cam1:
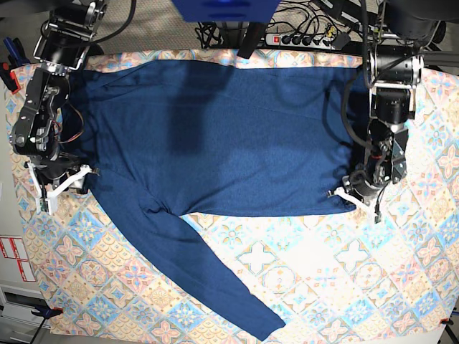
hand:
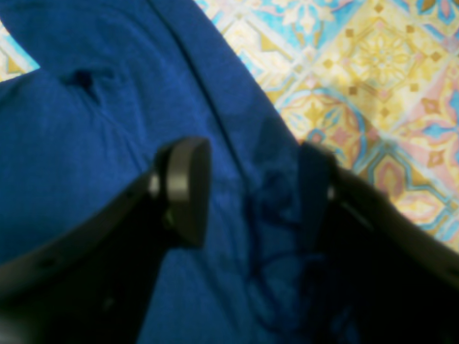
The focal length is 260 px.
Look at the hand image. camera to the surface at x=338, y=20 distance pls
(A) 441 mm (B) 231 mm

B

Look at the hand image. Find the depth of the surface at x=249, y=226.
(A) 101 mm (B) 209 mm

B

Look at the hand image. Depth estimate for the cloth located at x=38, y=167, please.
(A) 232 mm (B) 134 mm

A

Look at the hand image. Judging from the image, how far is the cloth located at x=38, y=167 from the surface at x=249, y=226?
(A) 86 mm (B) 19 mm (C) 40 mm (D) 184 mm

D

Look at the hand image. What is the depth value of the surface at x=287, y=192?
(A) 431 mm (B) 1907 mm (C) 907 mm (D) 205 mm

D

